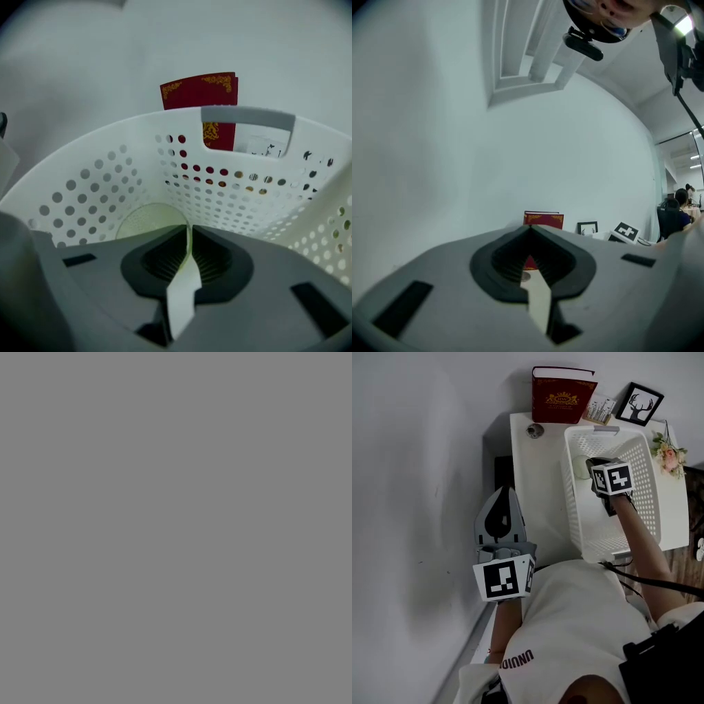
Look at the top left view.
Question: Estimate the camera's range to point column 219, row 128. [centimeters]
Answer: approximately 19.0 cm

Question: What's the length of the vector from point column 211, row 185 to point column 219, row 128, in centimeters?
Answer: approximately 14.3 cm

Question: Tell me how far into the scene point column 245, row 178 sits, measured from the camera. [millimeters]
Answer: approximately 86 mm

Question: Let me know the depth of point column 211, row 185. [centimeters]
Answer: approximately 11.1 cm

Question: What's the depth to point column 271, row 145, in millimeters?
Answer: approximately 183 mm

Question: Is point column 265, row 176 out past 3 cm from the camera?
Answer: yep

